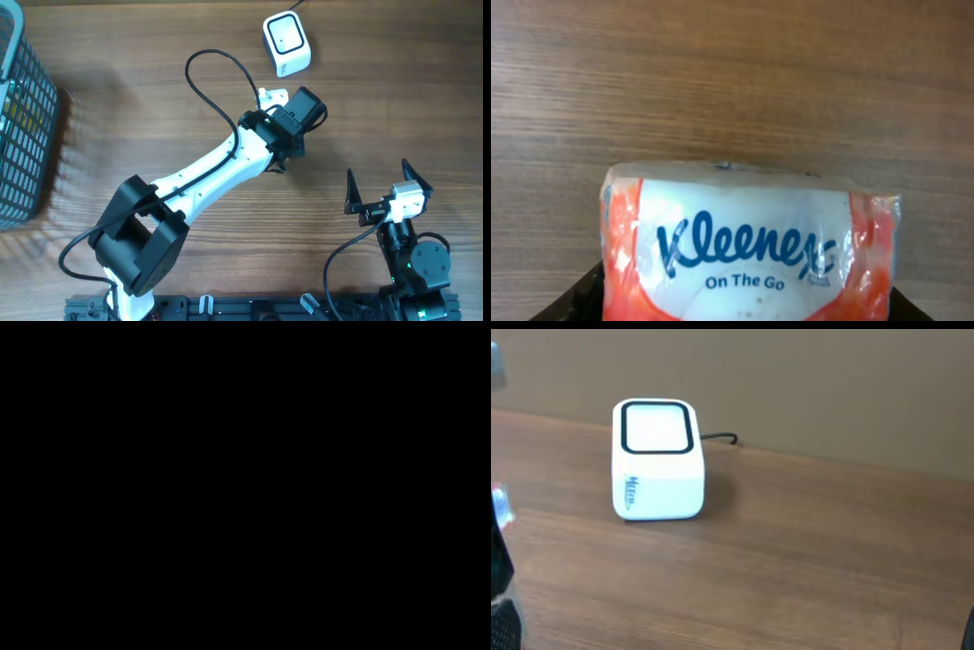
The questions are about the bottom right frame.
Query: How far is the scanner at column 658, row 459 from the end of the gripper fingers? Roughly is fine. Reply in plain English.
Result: Roughly 36 cm.
